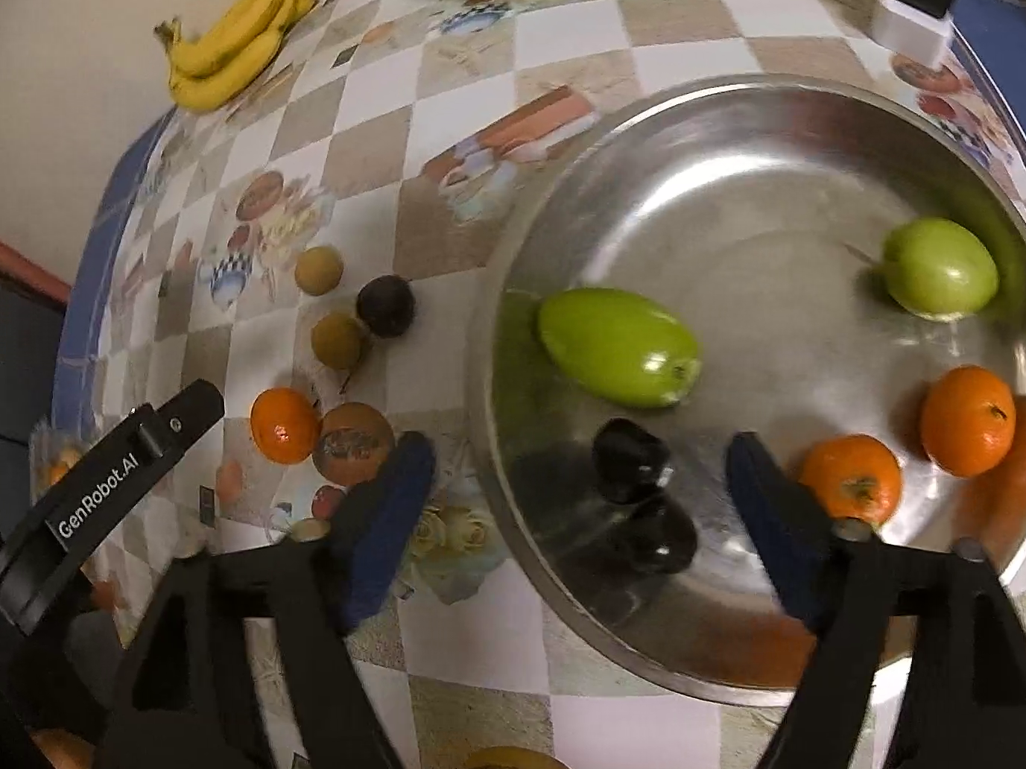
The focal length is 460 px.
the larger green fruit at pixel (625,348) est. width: 0.036m
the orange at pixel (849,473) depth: 0.116m
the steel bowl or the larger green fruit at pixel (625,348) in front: the larger green fruit
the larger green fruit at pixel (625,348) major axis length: 0.058m
